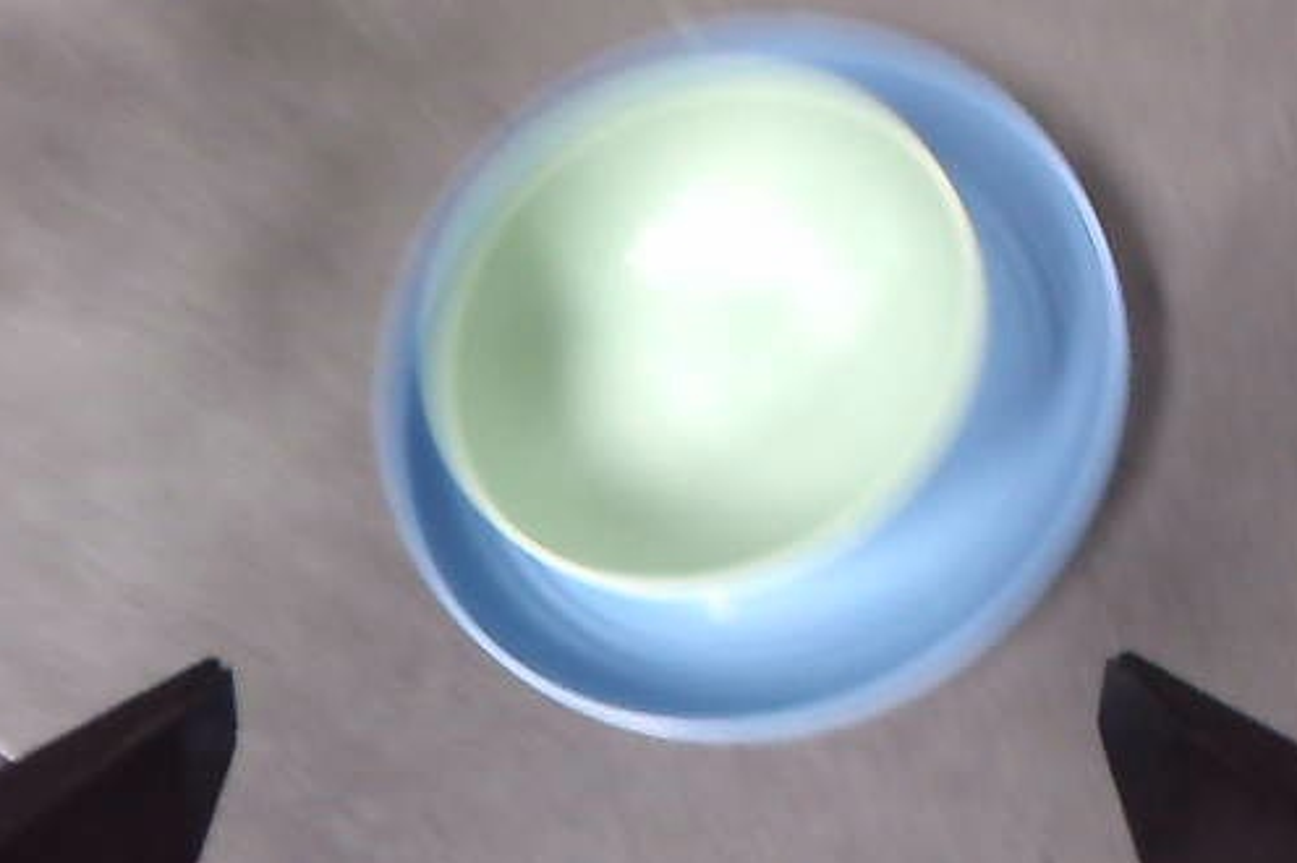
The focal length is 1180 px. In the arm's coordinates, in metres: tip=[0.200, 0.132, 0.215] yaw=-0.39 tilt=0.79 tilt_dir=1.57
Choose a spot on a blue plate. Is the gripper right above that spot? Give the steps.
Blue plate: pixel (806, 652)
Where the gripper would land: (939, 786)
Offset right in the picture ≈ -0.031 m
Offset up in the picture ≈ 0.034 m
Picture right, in the arm's axes = (cos(yaw), sin(yaw)) = (cos(-0.39), sin(-0.39)) = (0.925, -0.380)
Picture up, in the arm's axes = (-sin(yaw), cos(yaw)) = (0.380, 0.925)
Move = offset right * picture right + offset up * picture up = -0.031 * (0.925, -0.380) + 0.034 * (0.380, 0.925) = (-0.016, 0.043) m
New position = tip + move = (0.200, 0.132) + (-0.016, 0.043) = (0.184, 0.175) m
Length of the move = sqrt((-0.016)^2 + 0.043^2) = 0.046 m
Lined up (within 0.02 m)? 0.046 >= 0.02, so no
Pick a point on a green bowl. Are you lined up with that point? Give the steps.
Green bowl: pixel (707, 317)
Where the gripper would land: (939, 786)
Offset right in the picture ≈ -0.057 m
Offset up in the picture ≈ 0.130 m
Picture right, in the arm's axes = (cos(yaw), sin(yaw)) = (cos(-0.39), sin(-0.39)) = (0.925, -0.380)
Picture up, in the arm's axes = (-sin(yaw), cos(yaw)) = (0.380, 0.925)
Move = offset right * picture right + offset up * picture up = -0.057 * (0.925, -0.380) + 0.130 * (0.380, 0.925) = (-0.003, 0.142) m
New position = tip + move = (0.200, 0.132) + (-0.003, 0.142) = (0.197, 0.274) m
Length of the move = sqrt((-0.003)^2 + 0.142^2) = 0.142 m
Lined up (within 0.02 m)? 0.142 >= 0.02, so no
